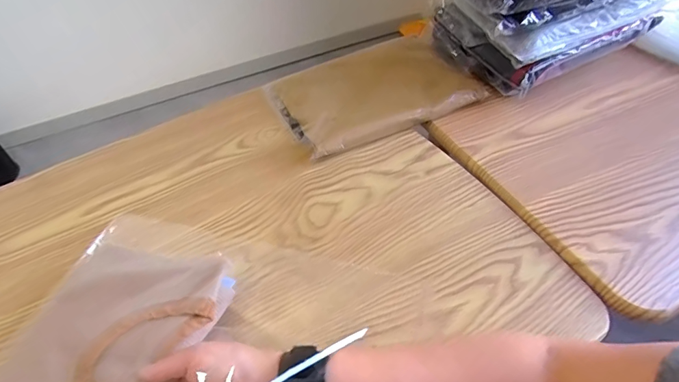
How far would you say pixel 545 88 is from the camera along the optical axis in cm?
68.1

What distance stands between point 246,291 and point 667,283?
42.2 cm

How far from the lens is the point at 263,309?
0.44m

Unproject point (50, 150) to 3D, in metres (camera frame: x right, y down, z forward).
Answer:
(-1.249, -0.173, 1.868)

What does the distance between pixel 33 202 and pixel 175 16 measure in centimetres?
102.2

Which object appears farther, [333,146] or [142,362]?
[333,146]

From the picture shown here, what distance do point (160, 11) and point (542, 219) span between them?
139.2cm

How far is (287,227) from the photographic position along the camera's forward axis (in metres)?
0.51

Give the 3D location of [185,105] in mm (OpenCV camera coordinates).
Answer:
(-679, -378, 1901)

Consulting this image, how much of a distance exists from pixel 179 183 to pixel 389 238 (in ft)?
0.95

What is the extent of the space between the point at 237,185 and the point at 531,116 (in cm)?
43.4

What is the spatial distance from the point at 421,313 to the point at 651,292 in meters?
0.22

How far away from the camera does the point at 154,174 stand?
0.61 meters

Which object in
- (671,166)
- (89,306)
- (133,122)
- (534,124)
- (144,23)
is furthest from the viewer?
(133,122)

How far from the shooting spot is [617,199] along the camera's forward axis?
1.653 feet

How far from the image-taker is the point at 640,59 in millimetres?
715

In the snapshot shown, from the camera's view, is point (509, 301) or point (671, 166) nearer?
point (509, 301)

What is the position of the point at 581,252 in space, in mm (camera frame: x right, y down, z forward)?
(257, 66, 459)

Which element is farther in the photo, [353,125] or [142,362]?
[353,125]

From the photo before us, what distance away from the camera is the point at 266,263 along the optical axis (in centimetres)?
47.5

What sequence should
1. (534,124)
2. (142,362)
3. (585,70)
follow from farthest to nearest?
(585,70) > (534,124) > (142,362)

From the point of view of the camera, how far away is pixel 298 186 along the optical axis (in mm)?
570

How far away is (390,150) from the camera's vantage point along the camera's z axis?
601mm
